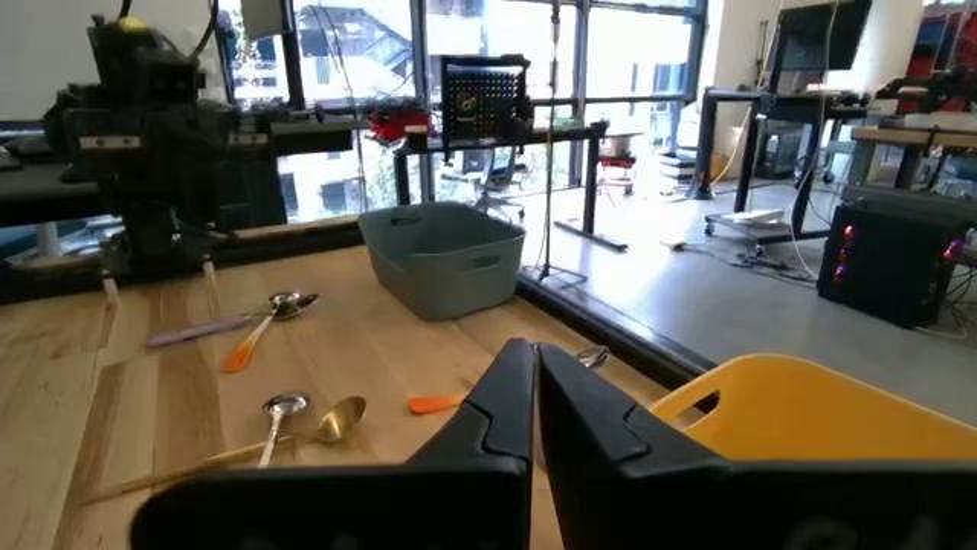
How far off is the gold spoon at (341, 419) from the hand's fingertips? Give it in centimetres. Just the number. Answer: 29.0
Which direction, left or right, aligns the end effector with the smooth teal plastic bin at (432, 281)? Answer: left
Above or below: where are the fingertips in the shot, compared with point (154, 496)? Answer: above
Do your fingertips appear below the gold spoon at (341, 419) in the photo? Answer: no
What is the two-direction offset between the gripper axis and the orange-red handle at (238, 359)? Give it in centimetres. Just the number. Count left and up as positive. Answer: [+24.8, -17.4]
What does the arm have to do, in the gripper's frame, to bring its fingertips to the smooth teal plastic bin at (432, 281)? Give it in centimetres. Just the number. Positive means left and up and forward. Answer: [+7.6, -12.6, +37.1]
